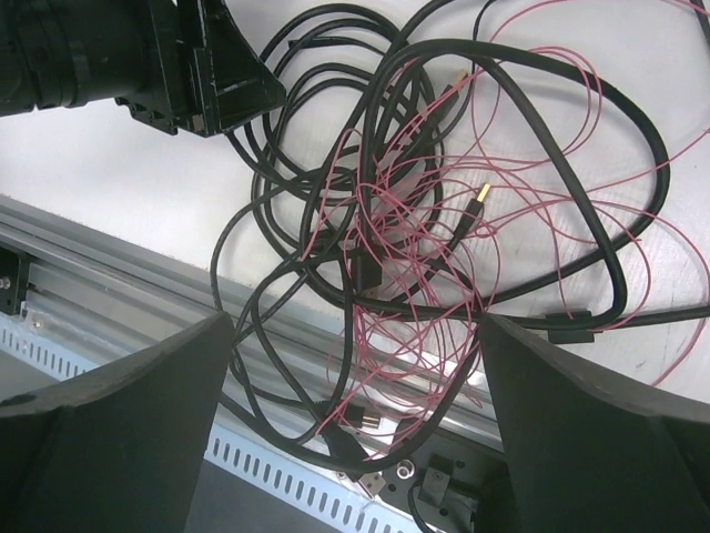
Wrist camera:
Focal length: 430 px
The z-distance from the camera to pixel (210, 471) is 15.1 in.
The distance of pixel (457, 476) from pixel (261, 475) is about 6.6 in.
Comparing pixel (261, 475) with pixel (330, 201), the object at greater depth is pixel (261, 475).
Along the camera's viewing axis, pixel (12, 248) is 17.2 in out.
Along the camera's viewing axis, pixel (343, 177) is 12.1 in out.
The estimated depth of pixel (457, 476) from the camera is 12.1 in.
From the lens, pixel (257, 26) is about 13.1 in away.
